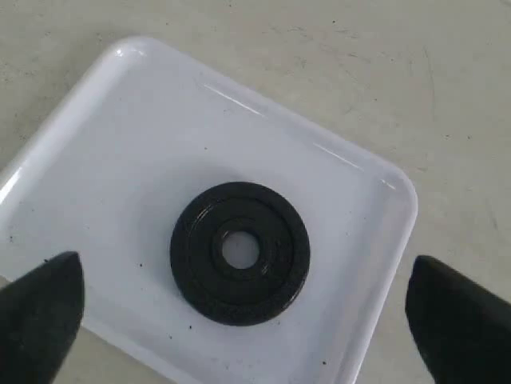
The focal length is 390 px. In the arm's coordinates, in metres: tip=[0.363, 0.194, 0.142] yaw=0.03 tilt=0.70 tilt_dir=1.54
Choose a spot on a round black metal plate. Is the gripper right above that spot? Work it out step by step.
Round black metal plate: pixel (235, 296)
Where the gripper would land: (235, 298)
Offset right in the picture ~ 0.000 m
Offset up in the picture ~ 0.001 m
Picture right, in the arm's axes = (cos(yaw), sin(yaw)) = (cos(0.03), sin(0.03)) = (1.000, 0.030)
Picture up, in the arm's axes = (-sin(yaw), cos(yaw)) = (-0.030, 1.000)
Move = offset right * picture right + offset up * picture up = 0.000 * (1.000, 0.030) + 0.001 * (-0.030, 1.000) = (0.000, 0.001) m
New position = tip + move = (0.363, 0.194) + (0.000, 0.001) = (0.363, 0.195) m
Distance to move = sqrt(0.000**2 + 0.001**2) = 0.001 m
Lined up (within 0.02 m)? 0.001 < 0.02, so yes
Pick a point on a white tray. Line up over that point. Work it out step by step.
White tray: pixel (153, 128)
Where the gripper would land: (235, 298)
Offset right in the picture ~ -0.065 m
Offset up in the picture ~ 0.123 m
Picture right, in the arm's axes = (cos(yaw), sin(yaw)) = (cos(0.03), sin(0.03)) = (1.000, 0.030)
Picture up, in the arm's axes = (-sin(yaw), cos(yaw)) = (-0.030, 1.000)
Move = offset right * picture right + offset up * picture up = -0.065 * (1.000, 0.030) + 0.123 * (-0.030, 1.000) = (-0.069, 0.121) m
New position = tip + move = (0.363, 0.194) + (-0.069, 0.121) = (0.294, 0.315) m
Distance to move = sqrt((-0.069)**2 + 0.121**2) = 0.139 m
Lined up already (within 0.02 m)? 0.139 >= 0.02, so no
